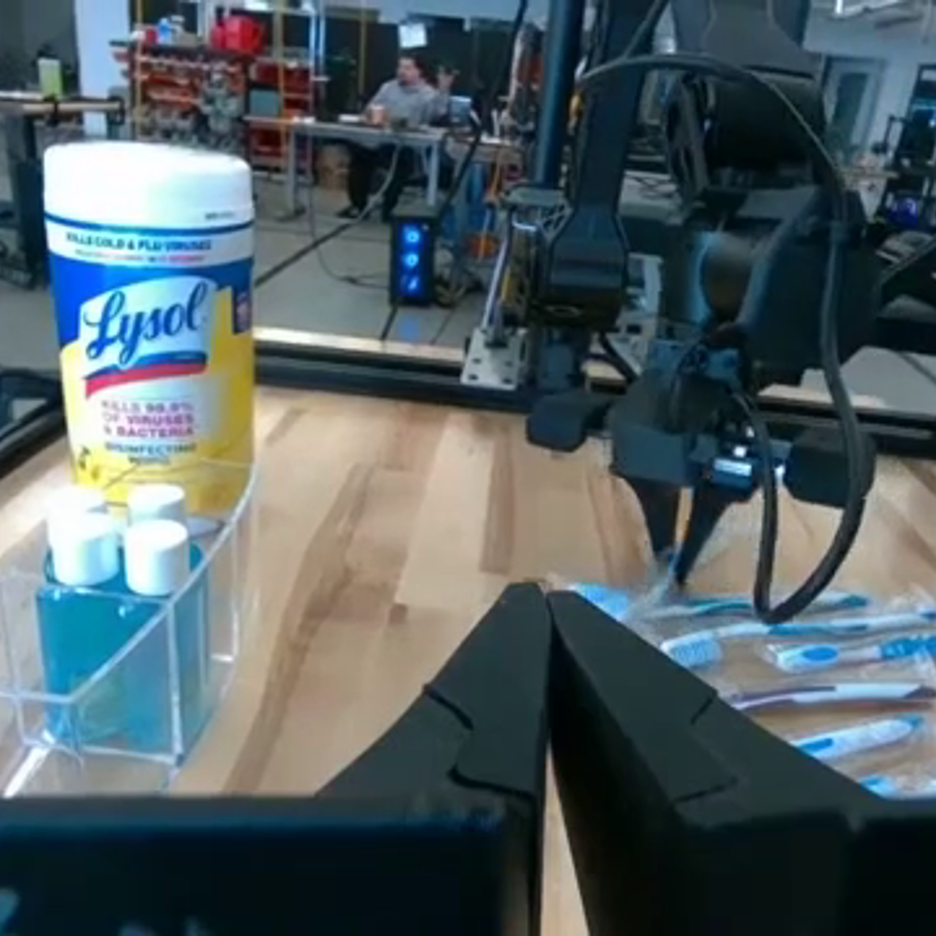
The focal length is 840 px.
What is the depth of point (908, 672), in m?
0.447
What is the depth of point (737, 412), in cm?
42.0
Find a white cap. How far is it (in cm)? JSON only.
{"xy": [157, 536], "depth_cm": 31.6}
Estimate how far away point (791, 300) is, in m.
0.359
